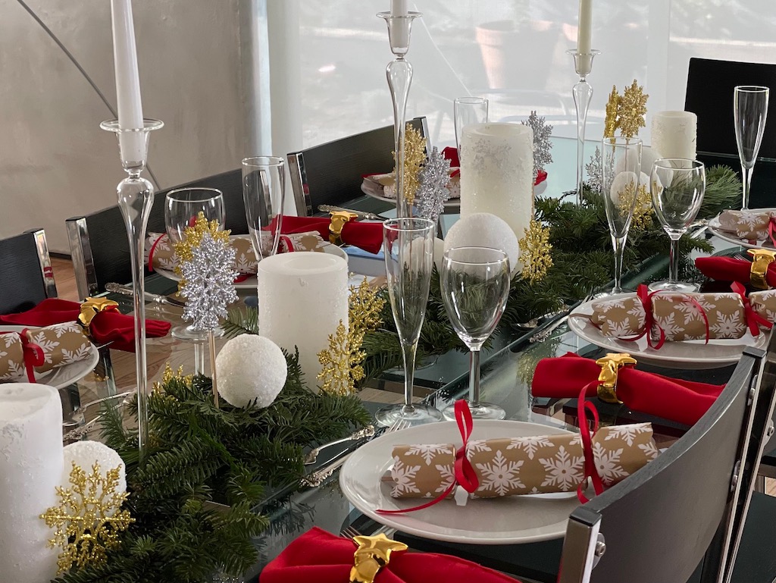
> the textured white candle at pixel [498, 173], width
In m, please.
0.097 metres
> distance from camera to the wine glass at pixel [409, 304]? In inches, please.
57.1 inches
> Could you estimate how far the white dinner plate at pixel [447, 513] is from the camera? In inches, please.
51.5 inches
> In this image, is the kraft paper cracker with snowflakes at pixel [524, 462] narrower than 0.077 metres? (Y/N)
Y
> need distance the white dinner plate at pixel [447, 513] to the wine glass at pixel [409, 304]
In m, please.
0.243 metres
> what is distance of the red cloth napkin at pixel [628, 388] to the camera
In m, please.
1.535 metres
